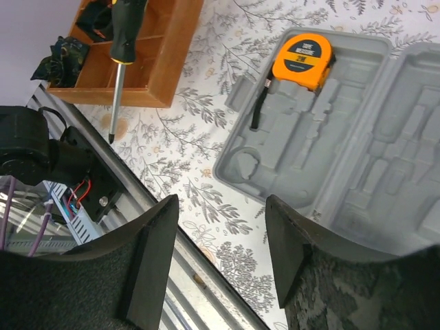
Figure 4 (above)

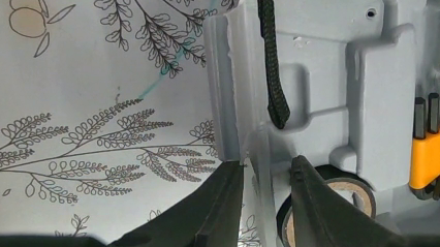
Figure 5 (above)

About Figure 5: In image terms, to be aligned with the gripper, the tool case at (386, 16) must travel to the left.
